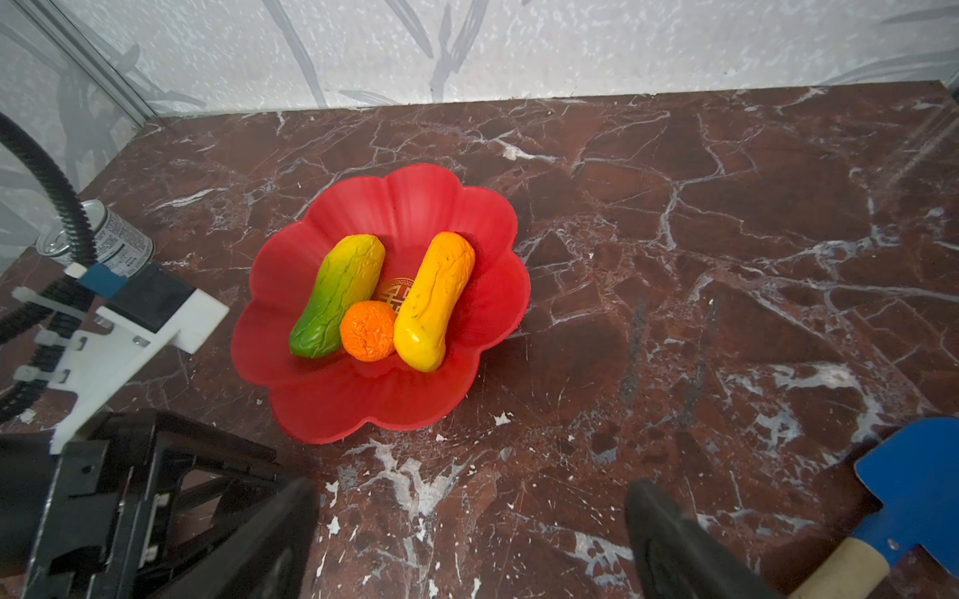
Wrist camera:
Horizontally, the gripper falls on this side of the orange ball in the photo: right
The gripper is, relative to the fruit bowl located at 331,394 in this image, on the right.
